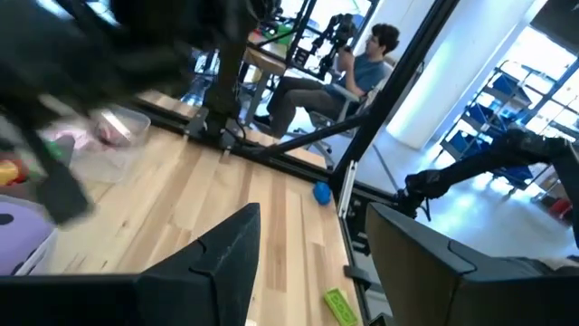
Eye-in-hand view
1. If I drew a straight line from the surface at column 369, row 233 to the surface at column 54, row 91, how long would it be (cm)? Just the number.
16.0
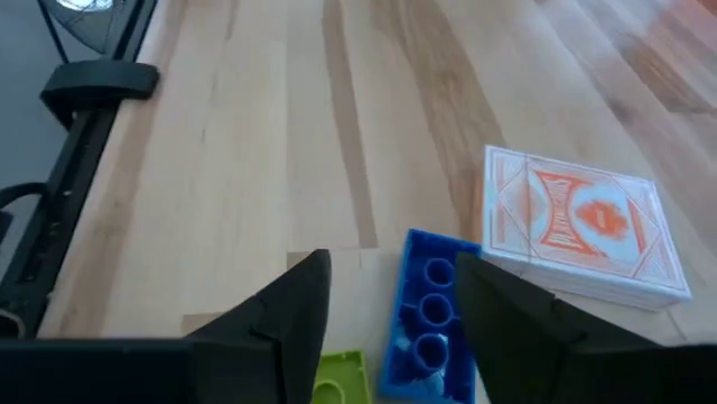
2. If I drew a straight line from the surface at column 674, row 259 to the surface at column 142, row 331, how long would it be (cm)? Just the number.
23.4
